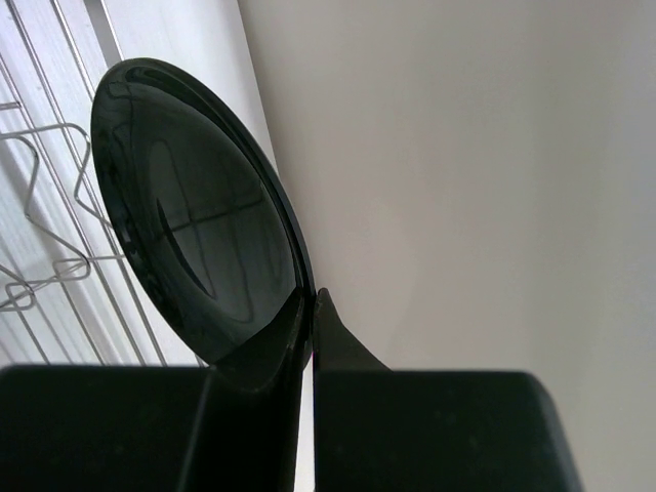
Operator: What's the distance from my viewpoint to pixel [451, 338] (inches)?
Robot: The camera is 22.7 in from pixel [451, 338].
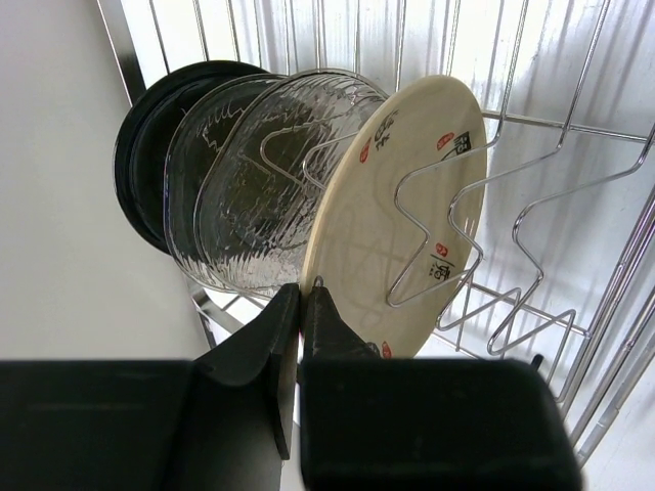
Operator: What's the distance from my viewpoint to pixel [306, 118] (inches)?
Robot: The camera is 8.7 in from pixel [306, 118].
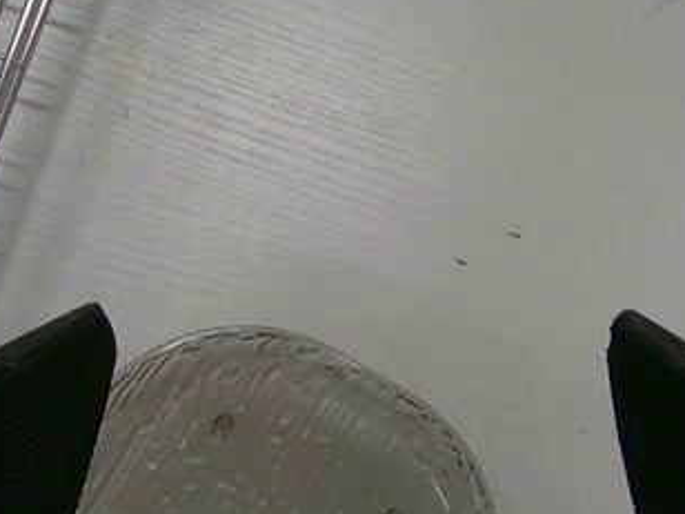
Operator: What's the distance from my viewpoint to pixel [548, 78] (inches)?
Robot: The camera is 12.5 in from pixel [548, 78].
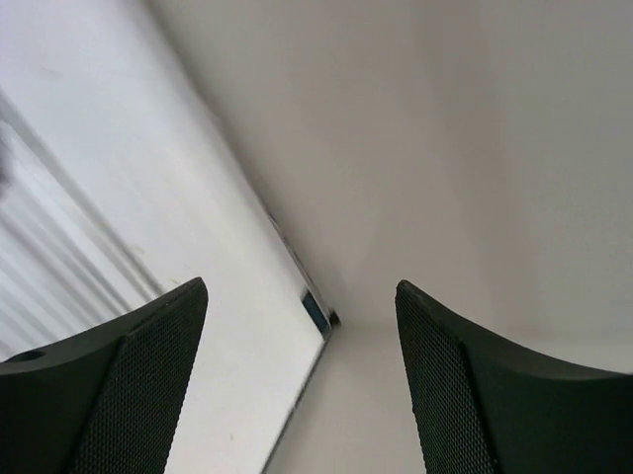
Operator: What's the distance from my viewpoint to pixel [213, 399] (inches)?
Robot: The camera is 21.3 in from pixel [213, 399].
